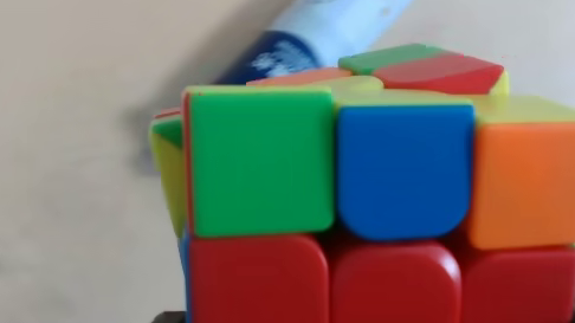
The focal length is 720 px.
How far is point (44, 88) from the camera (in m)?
0.34
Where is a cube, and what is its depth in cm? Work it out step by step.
Pixel: (259, 143)
Edges: (258, 87), (260, 233)
Size in the image = sqrt((260 - 258)**2 + (233 - 87)**2) = 146 px
Physical size ~ 1.6 cm
Depth = focal length * physical size / size in the image = 720 * 1.6 / 146 = 7.9 cm
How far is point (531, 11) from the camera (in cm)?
56.1
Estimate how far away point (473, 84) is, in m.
0.11
